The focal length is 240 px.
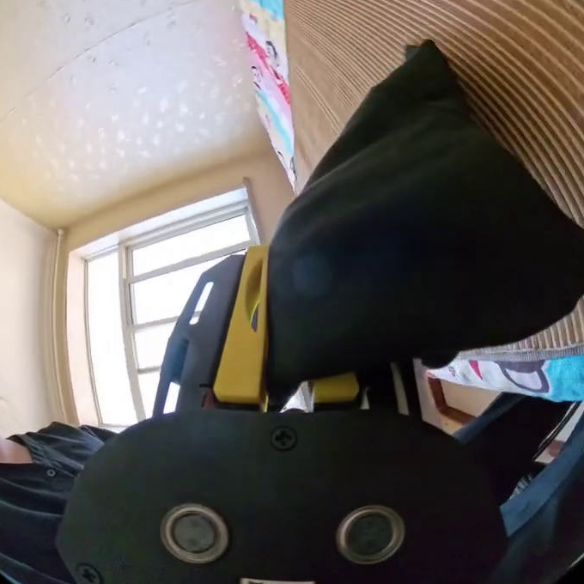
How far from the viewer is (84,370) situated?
2020mm

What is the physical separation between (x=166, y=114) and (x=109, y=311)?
214.5cm

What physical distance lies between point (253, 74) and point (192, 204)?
1364 mm

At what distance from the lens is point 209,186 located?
7.159 ft

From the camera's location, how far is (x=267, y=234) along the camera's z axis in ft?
6.66

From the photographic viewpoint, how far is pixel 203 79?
125.0 cm

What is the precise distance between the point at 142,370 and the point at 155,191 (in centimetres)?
189.1

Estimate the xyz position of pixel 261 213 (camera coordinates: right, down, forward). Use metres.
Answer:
(-0.278, -0.710, 2.105)

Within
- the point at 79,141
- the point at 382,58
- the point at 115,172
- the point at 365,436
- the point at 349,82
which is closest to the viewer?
the point at 365,436

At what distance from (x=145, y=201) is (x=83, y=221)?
3.392 ft

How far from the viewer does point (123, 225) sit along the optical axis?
2190 millimetres

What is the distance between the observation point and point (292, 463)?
46mm

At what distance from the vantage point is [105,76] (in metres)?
0.90

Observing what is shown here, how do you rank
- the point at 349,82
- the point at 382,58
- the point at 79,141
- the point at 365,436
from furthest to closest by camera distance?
1. the point at 79,141
2. the point at 349,82
3. the point at 382,58
4. the point at 365,436

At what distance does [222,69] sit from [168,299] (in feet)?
6.93

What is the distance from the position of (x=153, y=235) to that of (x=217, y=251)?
33.34 inches

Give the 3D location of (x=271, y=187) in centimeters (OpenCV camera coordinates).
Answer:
(-18.8, -97.9, 213.1)

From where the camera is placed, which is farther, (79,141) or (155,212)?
(155,212)

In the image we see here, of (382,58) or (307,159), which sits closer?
(382,58)

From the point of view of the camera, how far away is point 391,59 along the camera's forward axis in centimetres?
23.7

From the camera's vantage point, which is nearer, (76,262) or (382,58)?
(382,58)

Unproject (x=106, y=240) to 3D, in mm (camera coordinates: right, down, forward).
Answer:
(-2160, -520, 2268)

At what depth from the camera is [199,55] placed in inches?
41.14
